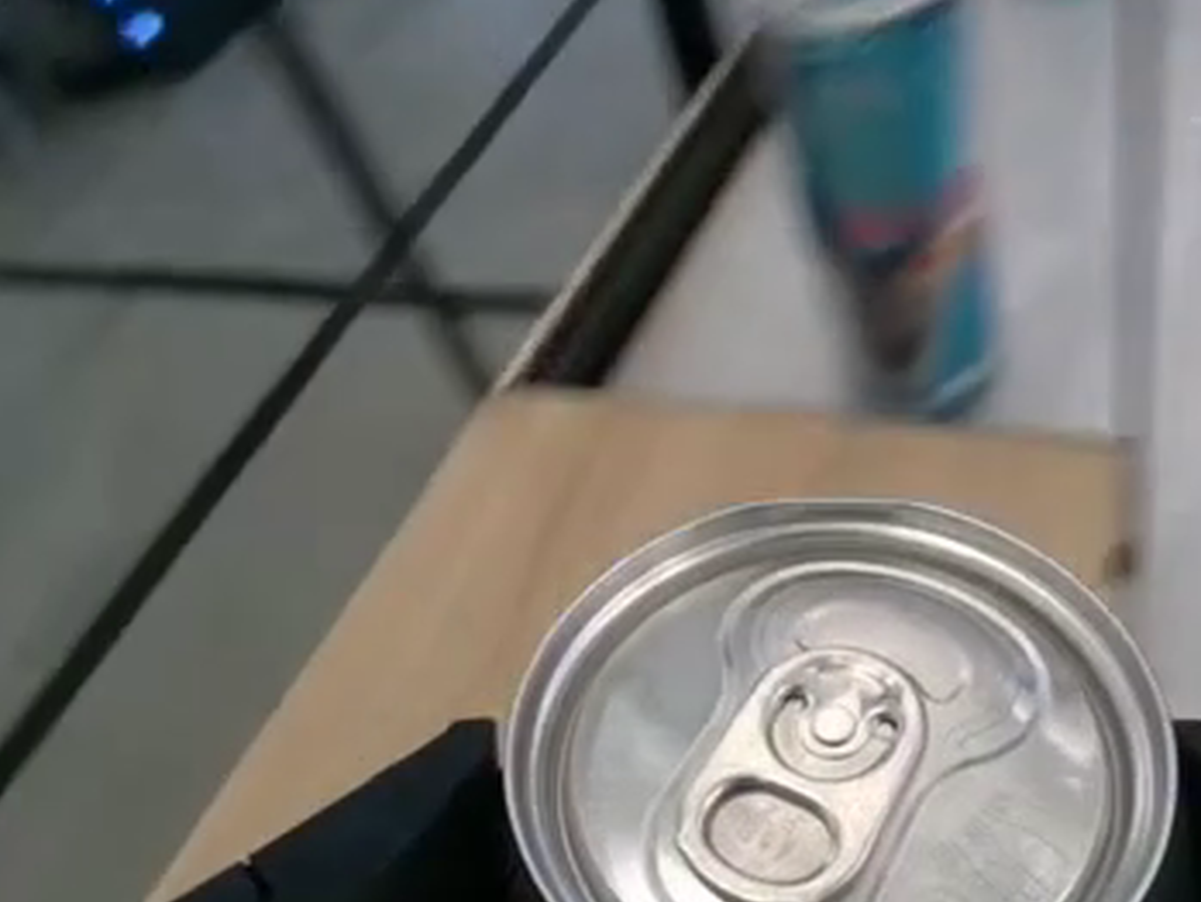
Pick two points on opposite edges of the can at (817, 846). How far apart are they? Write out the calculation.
True span ≈ 5.1 cm
Endpoints: (521, 846), (1182, 846)
Span in the image = 1182 - 521 = 661 px
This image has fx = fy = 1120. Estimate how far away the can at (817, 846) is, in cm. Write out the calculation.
Depth = focal length * true span / span in the image = 1120 * 5.1 / 661 = 8.6 cm
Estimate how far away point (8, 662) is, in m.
1.805
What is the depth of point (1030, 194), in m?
0.419
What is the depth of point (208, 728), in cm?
159.3
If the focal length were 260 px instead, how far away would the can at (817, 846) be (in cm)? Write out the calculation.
Depth = focal length * true span / span in the image = 260 * 5.1 / 661 = 2.0 cm
